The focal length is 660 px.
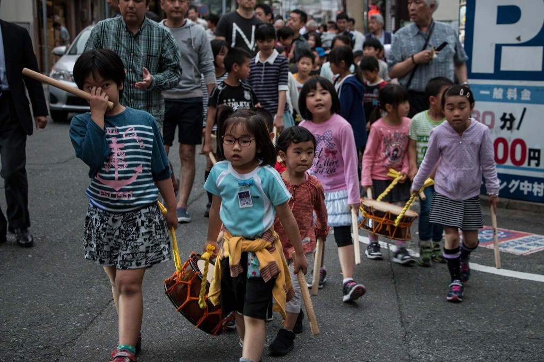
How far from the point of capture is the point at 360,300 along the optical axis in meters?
4.64

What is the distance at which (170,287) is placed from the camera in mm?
3469

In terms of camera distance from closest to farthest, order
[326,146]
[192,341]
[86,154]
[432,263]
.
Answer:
[86,154] → [192,341] → [326,146] → [432,263]

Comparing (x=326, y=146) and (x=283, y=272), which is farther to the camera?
(x=326, y=146)

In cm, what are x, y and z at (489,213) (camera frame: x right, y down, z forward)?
(242, 36, 734)

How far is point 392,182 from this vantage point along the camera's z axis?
541 cm

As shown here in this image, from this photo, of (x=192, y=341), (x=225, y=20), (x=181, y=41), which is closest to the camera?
(x=192, y=341)

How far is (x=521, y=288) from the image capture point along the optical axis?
16.1ft

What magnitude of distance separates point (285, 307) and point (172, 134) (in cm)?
344

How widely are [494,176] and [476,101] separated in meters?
3.36

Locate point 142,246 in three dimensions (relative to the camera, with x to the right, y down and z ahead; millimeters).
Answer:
(-671, 337, 3408)

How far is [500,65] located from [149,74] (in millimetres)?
4610

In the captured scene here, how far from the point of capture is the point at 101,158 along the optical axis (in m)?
3.27

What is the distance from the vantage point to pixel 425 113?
18.3 feet

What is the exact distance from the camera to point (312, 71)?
10.3m

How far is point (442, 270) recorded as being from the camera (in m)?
5.32

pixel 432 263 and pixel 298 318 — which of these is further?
pixel 432 263

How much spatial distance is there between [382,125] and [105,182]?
286 centimetres

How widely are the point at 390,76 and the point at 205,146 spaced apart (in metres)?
2.02

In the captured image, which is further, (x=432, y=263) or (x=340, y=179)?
(x=432, y=263)

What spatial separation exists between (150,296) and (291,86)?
12.5 feet

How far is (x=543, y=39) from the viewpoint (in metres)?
7.22

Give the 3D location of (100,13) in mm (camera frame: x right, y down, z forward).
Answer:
(-7143, -7010, 27406)
